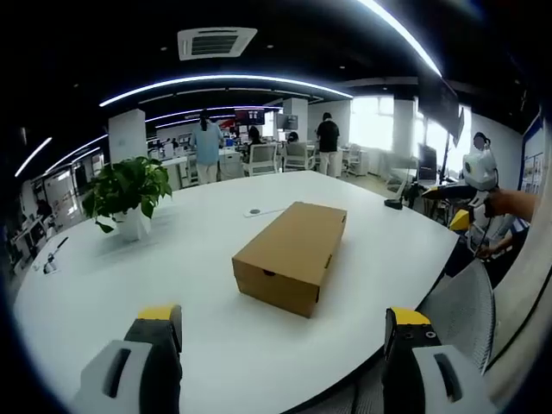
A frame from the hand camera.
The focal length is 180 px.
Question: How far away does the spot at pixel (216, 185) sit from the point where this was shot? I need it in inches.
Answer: 40.7 inches

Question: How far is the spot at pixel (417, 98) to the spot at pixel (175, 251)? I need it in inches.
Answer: 200.5 inches

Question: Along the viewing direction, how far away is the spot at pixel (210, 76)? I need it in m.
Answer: 2.638 meters

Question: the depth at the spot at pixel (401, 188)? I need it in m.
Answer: 1.900 meters

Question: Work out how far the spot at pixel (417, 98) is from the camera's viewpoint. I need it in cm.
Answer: 263.2 centimeters

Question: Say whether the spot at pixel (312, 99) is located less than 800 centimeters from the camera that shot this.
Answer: Yes

